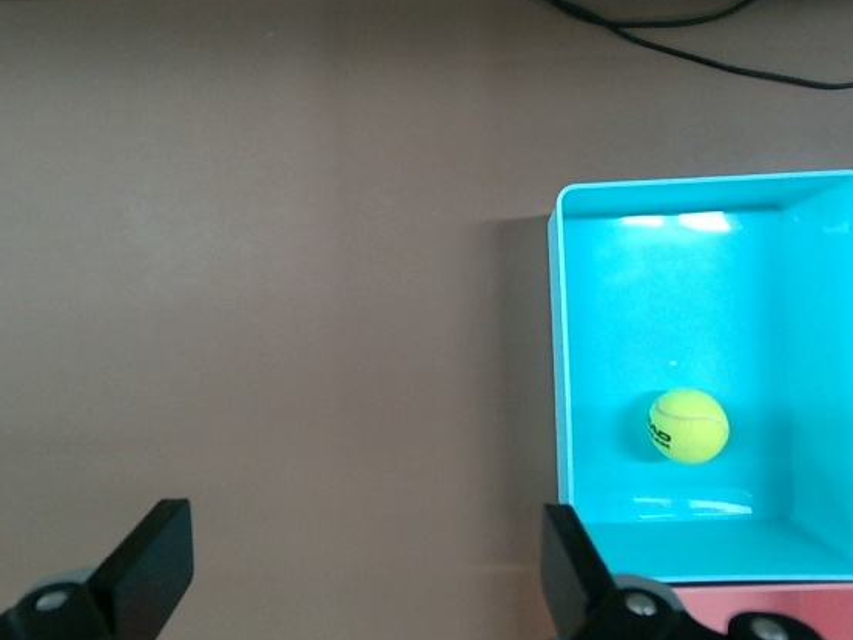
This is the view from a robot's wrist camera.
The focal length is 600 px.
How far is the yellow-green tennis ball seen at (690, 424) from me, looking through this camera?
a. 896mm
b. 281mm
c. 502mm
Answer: c
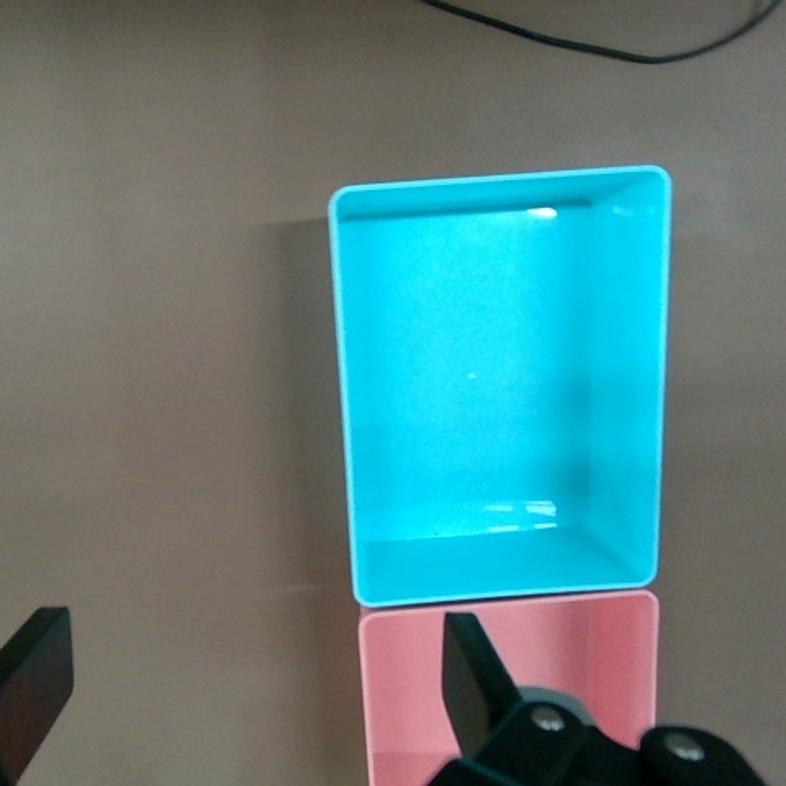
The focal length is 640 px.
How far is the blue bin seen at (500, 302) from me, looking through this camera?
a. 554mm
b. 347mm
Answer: a
